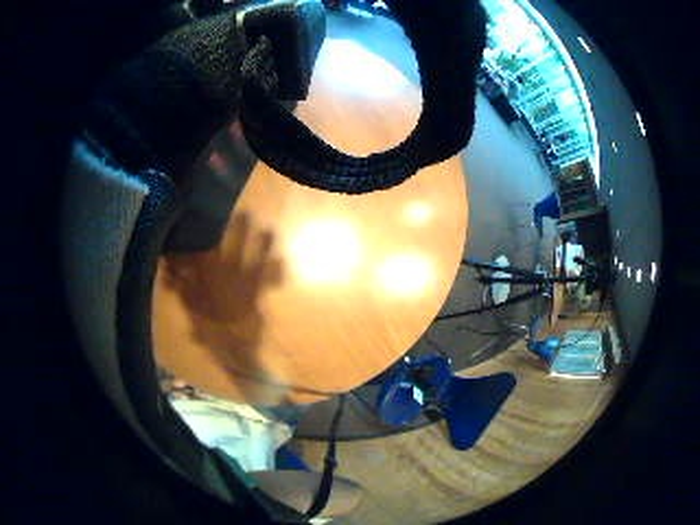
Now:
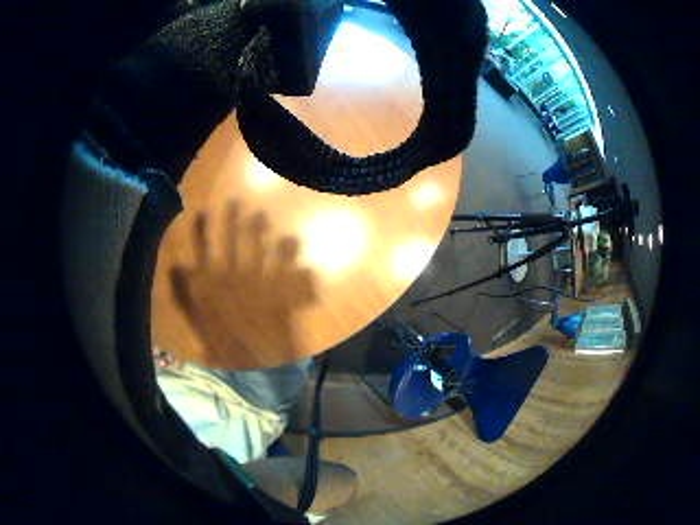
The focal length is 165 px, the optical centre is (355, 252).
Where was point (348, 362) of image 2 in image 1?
hidden
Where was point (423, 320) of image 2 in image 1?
hidden
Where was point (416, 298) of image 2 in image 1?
hidden
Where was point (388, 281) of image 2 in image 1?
[399, 342]
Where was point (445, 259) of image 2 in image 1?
hidden
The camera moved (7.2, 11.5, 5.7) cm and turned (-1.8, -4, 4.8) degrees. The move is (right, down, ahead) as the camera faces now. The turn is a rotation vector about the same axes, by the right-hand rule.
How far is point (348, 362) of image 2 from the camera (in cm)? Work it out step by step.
Match in image 1: hidden, so can't triangulate
Depth by eye ≈ 89.0 cm
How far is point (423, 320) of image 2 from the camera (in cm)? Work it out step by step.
Match in image 1: hidden, so can't triangulate
Depth by eye ≈ 99.5 cm
